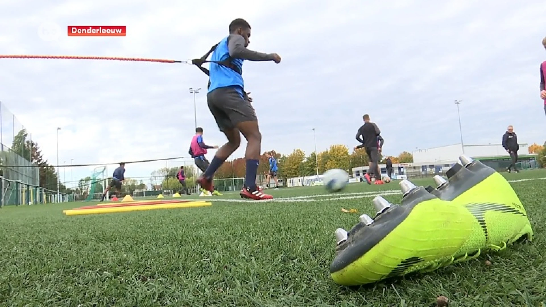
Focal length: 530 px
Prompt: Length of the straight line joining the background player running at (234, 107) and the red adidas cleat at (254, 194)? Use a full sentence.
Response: The actual distance between the background player running at (234, 107) and the red adidas cleat at (254, 194) is close to 2.7 feet.

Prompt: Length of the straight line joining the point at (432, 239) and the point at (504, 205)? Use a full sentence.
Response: The actual distance between the point at (432, 239) and the point at (504, 205) is close to 1.4 feet.

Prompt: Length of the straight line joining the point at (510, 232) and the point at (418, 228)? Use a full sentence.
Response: The actual distance between the point at (510, 232) and the point at (418, 228) is close to 1.6 feet.

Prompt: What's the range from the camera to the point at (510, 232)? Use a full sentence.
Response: The range from the camera to the point at (510, 232) is 7.2 feet.

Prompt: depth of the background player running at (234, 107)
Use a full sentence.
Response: From the viewpoint of this photo, the background player running at (234, 107) is 15.3 feet away.

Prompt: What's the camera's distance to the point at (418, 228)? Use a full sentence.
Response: From the lens, the point at (418, 228) is about 6.5 feet away.

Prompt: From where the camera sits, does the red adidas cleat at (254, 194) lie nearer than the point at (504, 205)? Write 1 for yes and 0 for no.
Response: 0

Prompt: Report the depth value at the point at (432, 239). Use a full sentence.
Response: The distance between the lens and the point at (432, 239) is 6.5 feet.

